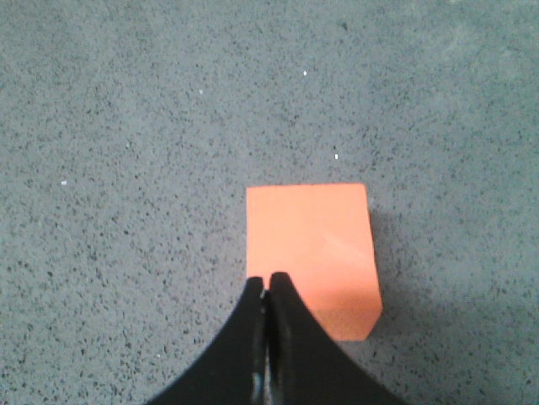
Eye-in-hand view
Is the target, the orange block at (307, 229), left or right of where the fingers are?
That's right.

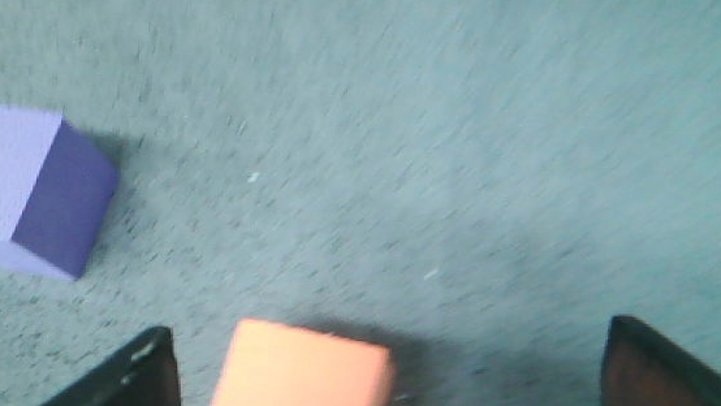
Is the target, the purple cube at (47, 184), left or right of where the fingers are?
That's left.

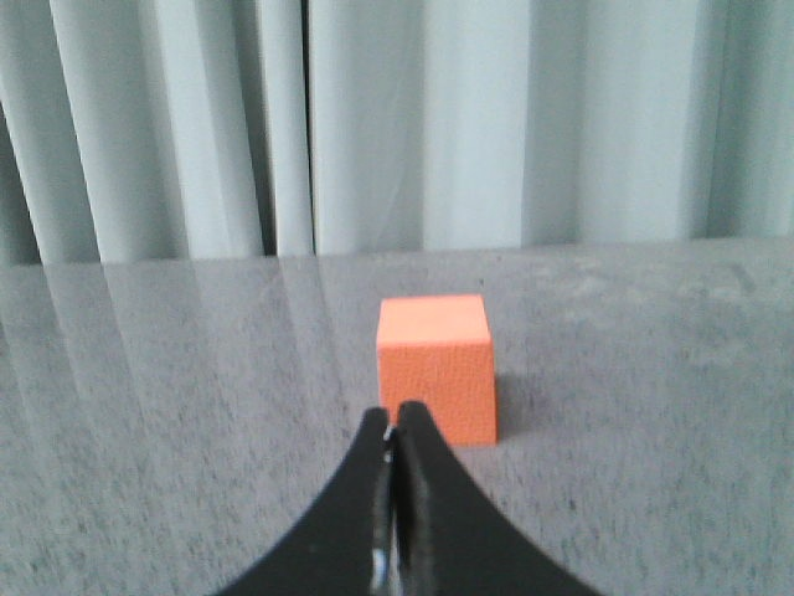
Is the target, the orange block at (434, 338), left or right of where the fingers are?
That's right.

